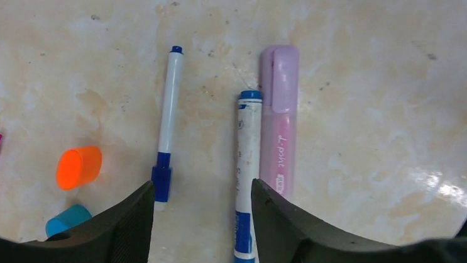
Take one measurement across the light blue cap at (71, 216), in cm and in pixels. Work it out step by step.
Actual size: about 3.0 cm
Edges: (46, 229), (86, 209)
Size in pixels = sqrt((86 - 46)^2 + (229 - 209)^2) = 45 px
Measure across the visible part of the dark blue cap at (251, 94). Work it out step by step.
Actual size: about 1.3 cm
Edges: (241, 94), (261, 94)
Size in pixels = 261 - 241 = 20 px
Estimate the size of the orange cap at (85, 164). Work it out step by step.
Actual size: about 3.2 cm
Edges: (56, 174), (101, 159)
Size in pixels = sqrt((101 - 56)^2 + (174 - 159)^2) = 47 px
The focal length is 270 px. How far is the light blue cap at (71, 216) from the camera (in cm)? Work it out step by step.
Depth = focal length * actual size / size in pixels = 270 * 3.0 / 45 = 18.0 cm
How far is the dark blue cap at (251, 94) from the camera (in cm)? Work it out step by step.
Depth = focal length * actual size / size in pixels = 270 * 1.3 / 20 = 17.6 cm
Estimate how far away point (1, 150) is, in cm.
19.1
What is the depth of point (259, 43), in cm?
18.8
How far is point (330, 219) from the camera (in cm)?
19.7
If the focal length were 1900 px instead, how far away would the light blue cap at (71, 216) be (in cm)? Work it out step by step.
Depth = focal length * actual size / size in pixels = 1900 * 3.0 / 45 = 126.7 cm
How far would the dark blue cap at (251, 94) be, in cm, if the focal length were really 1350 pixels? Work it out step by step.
Depth = focal length * actual size / size in pixels = 1350 * 1.3 / 20 = 87.8 cm
